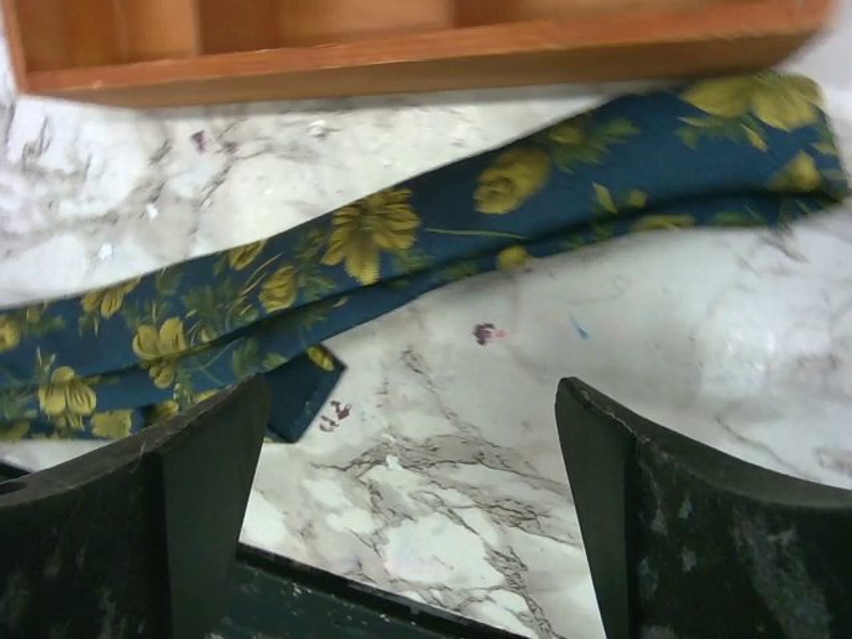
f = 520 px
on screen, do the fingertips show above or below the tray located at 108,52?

below

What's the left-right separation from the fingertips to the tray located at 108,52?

0.130 m to the left

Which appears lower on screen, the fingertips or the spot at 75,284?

the fingertips

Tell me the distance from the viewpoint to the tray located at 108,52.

~0.219 m

